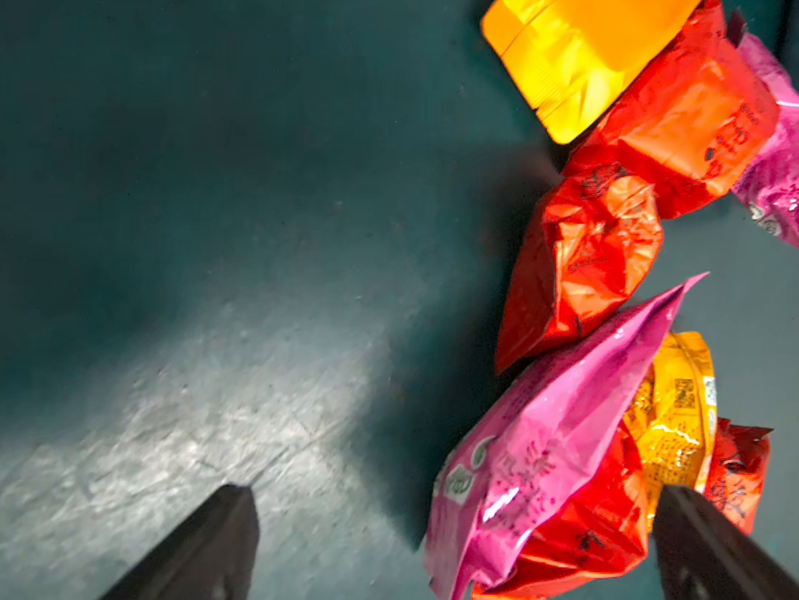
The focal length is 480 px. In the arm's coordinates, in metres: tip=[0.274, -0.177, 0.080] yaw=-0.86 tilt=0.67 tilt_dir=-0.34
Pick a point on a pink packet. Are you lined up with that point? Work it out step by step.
Pink packet: pixel (529, 456)
Spot straight below the gripper: (333, 385)
Offset right in the image ≈ 0.047 m
Offset up in the image ≈ -0.018 m
Image right, in the arm's axes = (cos(yaw), sin(yaw)) = (cos(-0.86), sin(-0.86)) = (0.652, -0.758)
Image up, in the arm's axes = (-sin(yaw), cos(yaw)) = (0.758, 0.652)
Move = offset right × image right + offset up × image up = 0.047 × (0.652, -0.758) + (-0.018) × (0.758, 0.652) = (0.017, -0.047) m
Goal = tip + move = (0.274, -0.177) + (0.017, -0.047) = (0.291, -0.224) m
Distance to move = √(0.017² + (-0.047)²) = 0.050 m
Lined up (within 0.02 m)? 0.050 ≥ 0.02, so no
